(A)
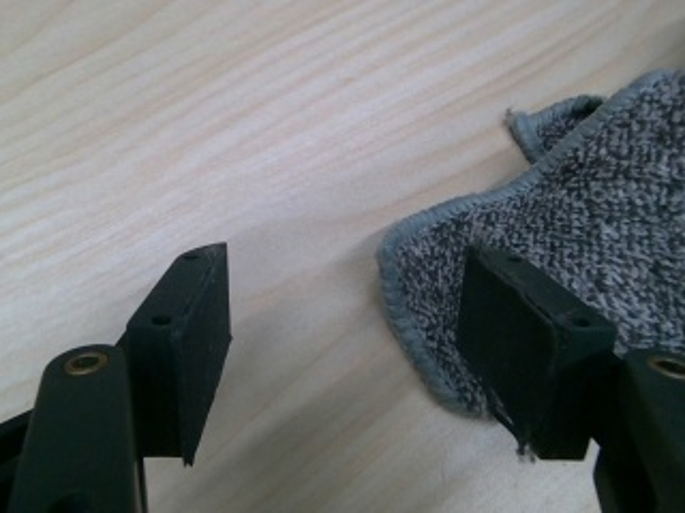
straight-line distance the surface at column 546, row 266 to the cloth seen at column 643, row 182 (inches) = 2
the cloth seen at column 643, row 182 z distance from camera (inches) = 5
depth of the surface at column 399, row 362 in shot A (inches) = 5
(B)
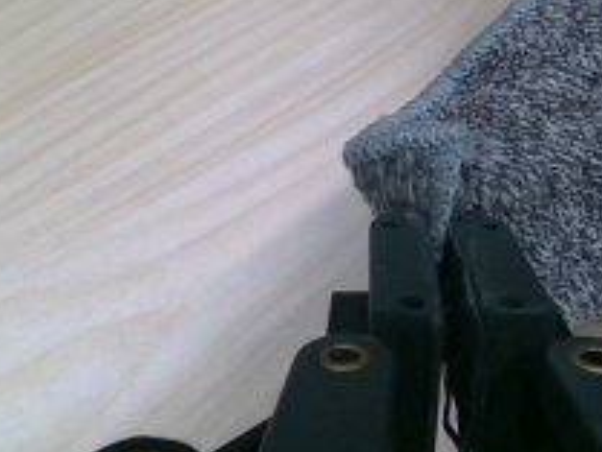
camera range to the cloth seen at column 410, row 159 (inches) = 4
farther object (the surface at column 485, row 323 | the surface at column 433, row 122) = surface at column 433, row 122
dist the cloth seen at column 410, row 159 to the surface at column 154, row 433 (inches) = 3
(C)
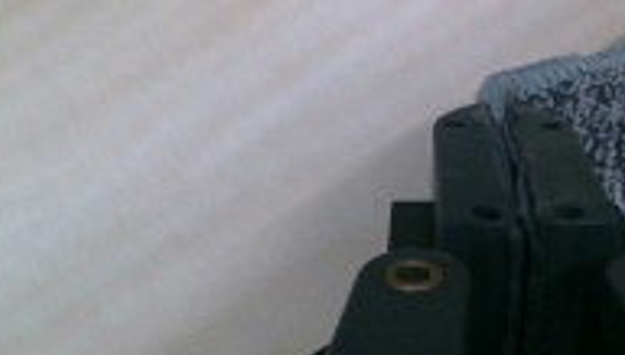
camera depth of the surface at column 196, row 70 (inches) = 6
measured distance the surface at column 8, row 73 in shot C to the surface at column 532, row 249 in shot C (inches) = 5
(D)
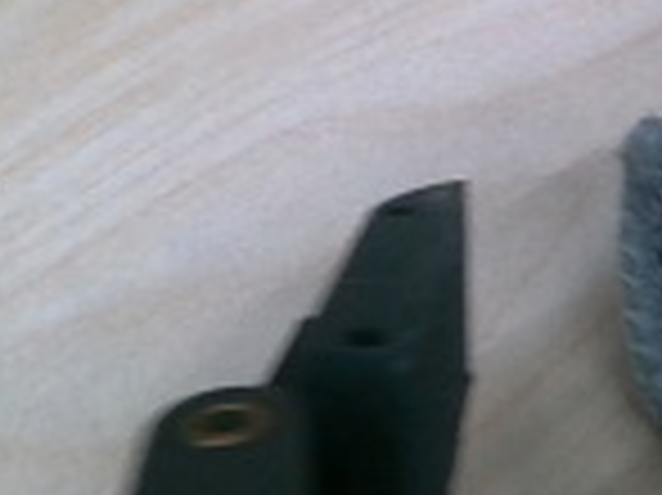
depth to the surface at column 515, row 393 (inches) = 5
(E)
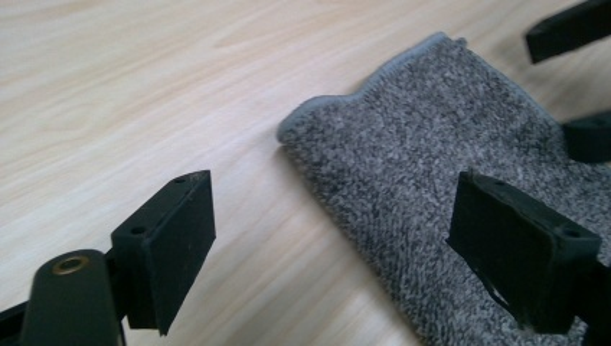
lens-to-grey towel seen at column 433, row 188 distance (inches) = 5
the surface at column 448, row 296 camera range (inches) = 5
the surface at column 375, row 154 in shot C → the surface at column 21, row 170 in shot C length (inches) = 3
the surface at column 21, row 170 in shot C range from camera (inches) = 6
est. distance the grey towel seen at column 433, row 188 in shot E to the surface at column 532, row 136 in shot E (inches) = 3
